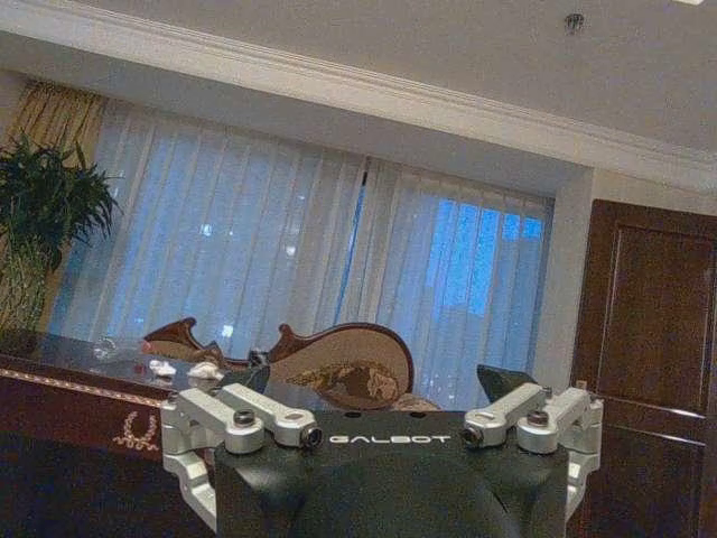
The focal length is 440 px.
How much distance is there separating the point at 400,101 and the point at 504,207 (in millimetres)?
1441

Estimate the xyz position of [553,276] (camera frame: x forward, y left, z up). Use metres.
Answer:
(2.836, -1.301, -0.029)

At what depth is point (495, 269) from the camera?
11.420 feet

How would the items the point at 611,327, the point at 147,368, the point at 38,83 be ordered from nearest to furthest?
the point at 147,368
the point at 611,327
the point at 38,83

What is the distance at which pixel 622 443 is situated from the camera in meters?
2.249

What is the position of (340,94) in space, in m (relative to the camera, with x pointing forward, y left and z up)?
(2.568, 0.080, 1.041)

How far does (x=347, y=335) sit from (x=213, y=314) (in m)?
1.211

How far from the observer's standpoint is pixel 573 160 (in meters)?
2.602

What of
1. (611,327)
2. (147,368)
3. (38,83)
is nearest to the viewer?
(147,368)

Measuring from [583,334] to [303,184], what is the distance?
2.208 metres

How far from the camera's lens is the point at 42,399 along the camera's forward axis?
3.039ft

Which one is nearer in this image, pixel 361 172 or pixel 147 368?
pixel 147 368

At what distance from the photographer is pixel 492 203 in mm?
3552

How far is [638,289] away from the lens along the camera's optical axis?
236.1 cm

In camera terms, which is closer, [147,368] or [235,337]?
[147,368]

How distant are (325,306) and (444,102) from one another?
1.648 m

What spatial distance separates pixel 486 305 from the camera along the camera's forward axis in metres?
3.434

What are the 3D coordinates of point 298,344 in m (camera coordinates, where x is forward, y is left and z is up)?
(2.664, 0.335, -0.442)

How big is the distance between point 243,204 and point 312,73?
3.955 ft

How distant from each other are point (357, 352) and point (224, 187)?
171.3 centimetres

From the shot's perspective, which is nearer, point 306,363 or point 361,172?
point 306,363

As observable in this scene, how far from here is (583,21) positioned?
185.7cm

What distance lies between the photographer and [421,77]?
8.280 feet
